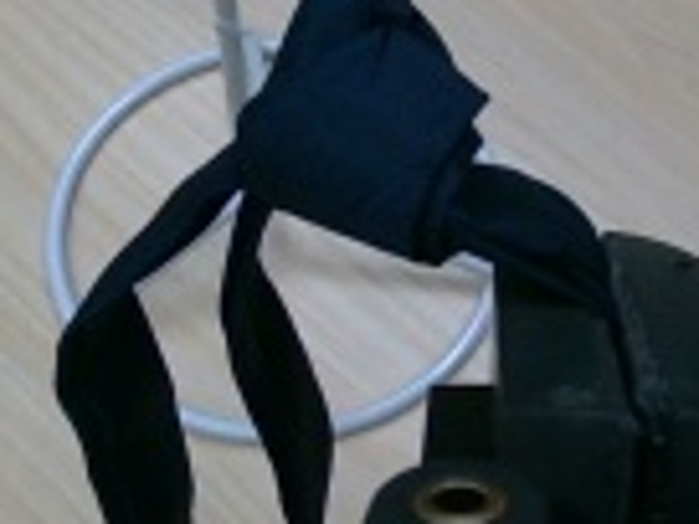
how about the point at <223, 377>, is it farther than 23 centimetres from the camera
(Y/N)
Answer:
Y
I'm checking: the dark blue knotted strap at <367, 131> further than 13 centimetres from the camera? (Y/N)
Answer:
N
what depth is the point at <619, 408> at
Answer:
approximately 8.2 centimetres
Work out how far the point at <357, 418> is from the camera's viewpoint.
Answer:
approximately 31.3 centimetres
